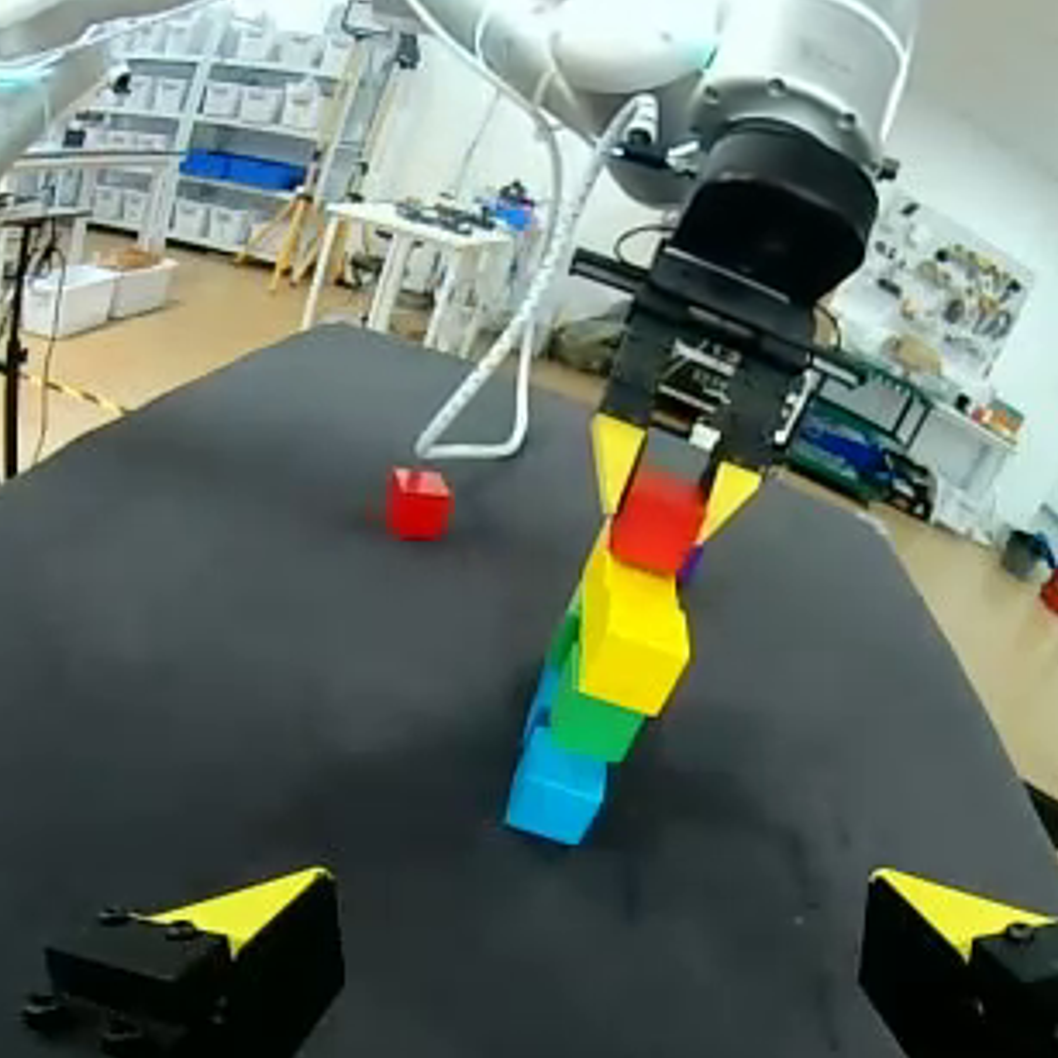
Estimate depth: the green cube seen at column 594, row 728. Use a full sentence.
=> Looking through the camera, the green cube seen at column 594, row 728 is about 26.8 cm away.
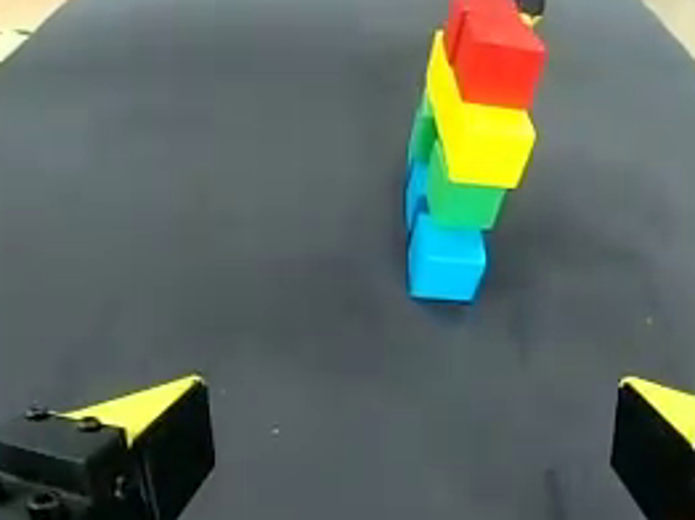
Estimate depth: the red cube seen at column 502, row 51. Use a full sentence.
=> Looking through the camera, the red cube seen at column 502, row 51 is about 22.6 cm away.
